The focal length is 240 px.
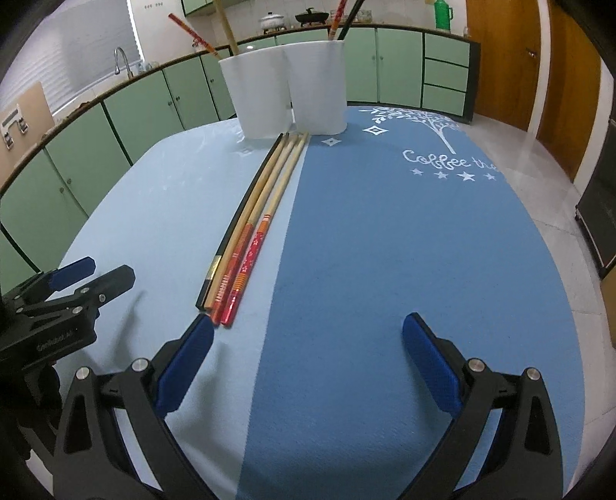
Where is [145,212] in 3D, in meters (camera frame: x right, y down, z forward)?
(-0.190, -0.046, 0.223)

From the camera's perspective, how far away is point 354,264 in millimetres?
146

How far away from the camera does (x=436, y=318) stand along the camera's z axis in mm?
115

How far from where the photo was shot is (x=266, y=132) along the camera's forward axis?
0.916 feet

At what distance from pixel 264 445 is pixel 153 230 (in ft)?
0.69

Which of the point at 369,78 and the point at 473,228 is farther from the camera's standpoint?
the point at 369,78

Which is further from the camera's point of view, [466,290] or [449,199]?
[449,199]

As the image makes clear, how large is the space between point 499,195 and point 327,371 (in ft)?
0.72

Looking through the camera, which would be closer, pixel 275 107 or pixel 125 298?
pixel 125 298

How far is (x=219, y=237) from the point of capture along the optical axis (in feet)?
0.58

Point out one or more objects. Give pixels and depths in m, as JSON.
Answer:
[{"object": "darker blue mat", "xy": [404, 250], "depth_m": 0.148}, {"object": "white holder", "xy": [285, 89], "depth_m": 0.230}]

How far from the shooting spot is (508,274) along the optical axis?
12.2cm

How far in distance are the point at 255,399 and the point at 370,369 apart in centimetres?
6.0

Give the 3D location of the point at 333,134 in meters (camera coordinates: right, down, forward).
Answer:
(0.031, -0.147, 0.268)

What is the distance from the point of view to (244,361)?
0.377ft

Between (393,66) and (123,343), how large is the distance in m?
2.10

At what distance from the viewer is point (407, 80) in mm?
1384

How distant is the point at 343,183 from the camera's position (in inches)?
7.86
